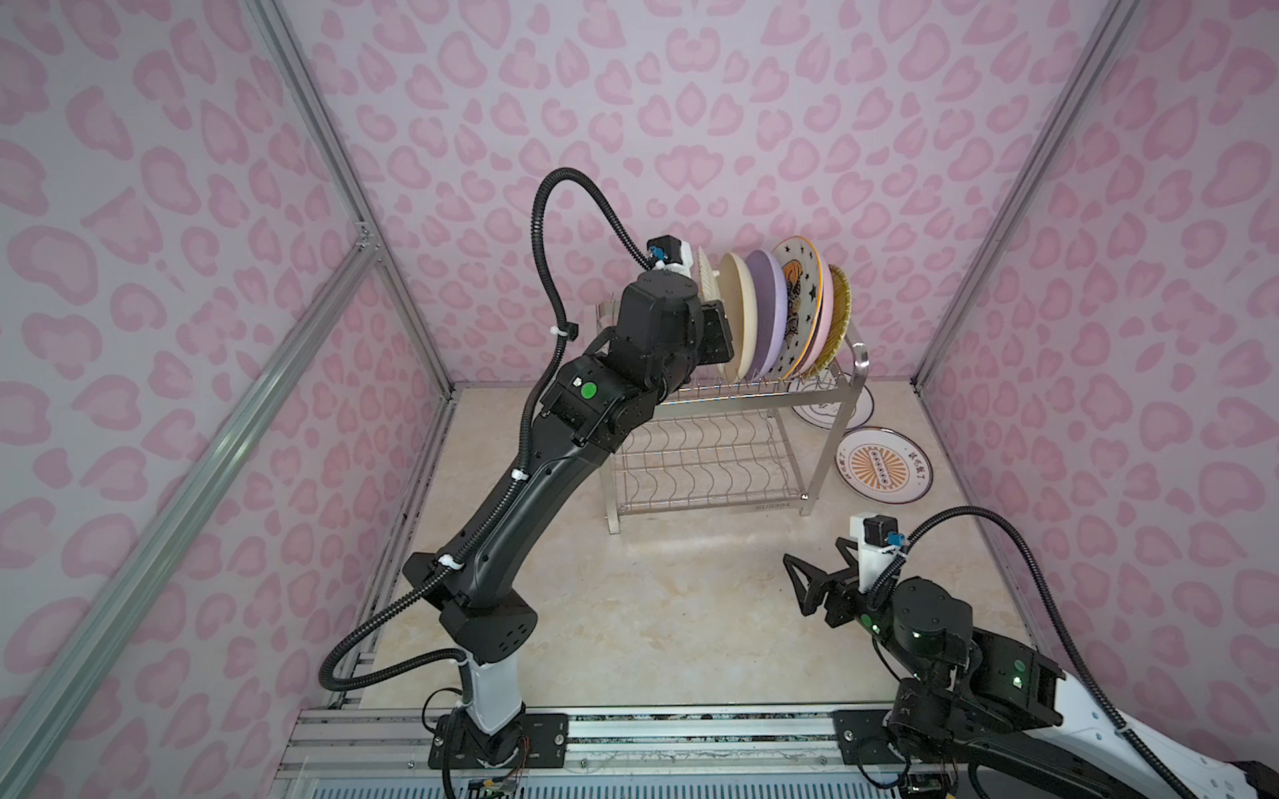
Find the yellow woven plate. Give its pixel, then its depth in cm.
(846, 293), 70.1 cm
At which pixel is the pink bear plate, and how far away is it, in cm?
(827, 319), 67.7 cm
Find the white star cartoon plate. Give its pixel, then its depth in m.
(800, 254), 0.729 m
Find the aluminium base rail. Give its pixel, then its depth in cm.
(639, 751), 74.2 cm
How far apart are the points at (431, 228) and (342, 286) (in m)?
0.214
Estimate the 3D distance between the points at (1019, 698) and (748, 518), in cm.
54.0
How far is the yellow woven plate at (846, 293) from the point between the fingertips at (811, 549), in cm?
36.5
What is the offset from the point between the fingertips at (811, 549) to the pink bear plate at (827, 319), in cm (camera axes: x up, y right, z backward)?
31.9, 1.3, 2.7
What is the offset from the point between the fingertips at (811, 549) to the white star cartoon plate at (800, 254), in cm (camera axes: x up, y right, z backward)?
42.5, -0.9, -2.5
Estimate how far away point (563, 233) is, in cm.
97.4
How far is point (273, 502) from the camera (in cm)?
74.1
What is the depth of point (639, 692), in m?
0.799
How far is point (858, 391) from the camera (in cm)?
73.1
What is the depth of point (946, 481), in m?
1.054
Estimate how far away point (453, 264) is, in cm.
101.5
